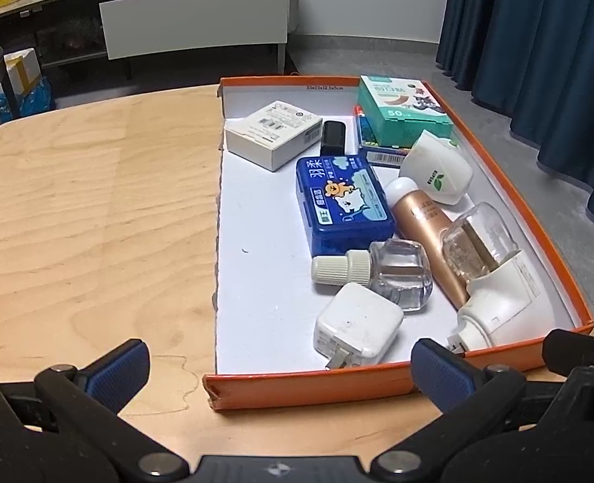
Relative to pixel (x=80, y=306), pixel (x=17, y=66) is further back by 75.6 centimeters.
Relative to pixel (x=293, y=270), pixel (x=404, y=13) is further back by 131.7 centimeters.
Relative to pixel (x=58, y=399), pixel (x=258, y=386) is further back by 11.2 centimeters.
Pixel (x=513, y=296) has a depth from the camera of 20.4 centimeters.
